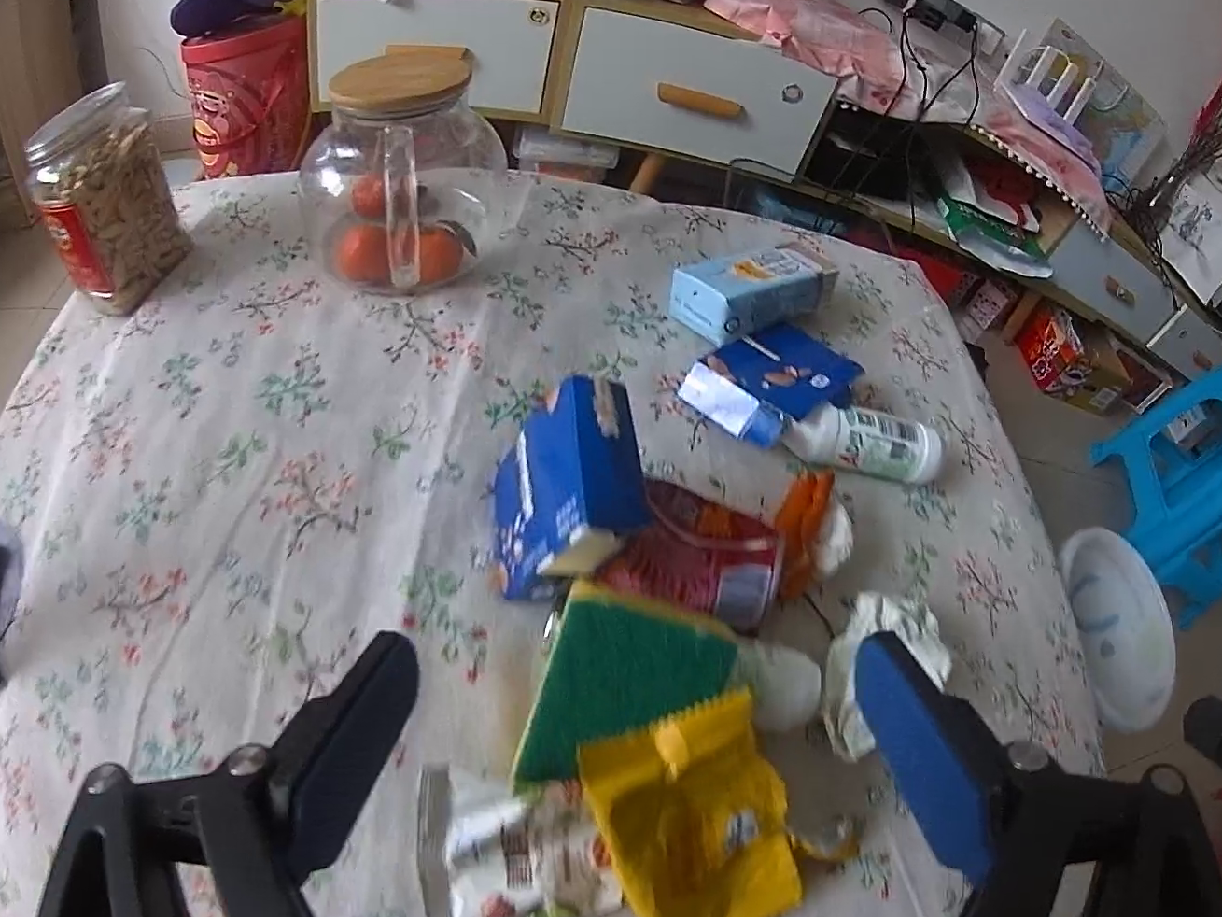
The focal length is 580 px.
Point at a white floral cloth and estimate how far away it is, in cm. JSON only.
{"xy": [237, 480], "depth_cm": 23.4}
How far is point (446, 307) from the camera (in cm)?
31.7
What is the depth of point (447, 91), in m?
0.24
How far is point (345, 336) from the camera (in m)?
0.29
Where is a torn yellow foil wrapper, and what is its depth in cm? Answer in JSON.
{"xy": [683, 796], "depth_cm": 15.9}
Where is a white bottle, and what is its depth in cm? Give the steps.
Pixel: (870, 442)
Endpoints: (857, 471), (870, 410)
Size in pixels = √((870 - 857)² + (471 - 410)²) = 62 px
True size ≈ 3.5 cm
Depth = focal length · true size / size in pixels = 580 · 3.5 / 62 = 32.7 cm
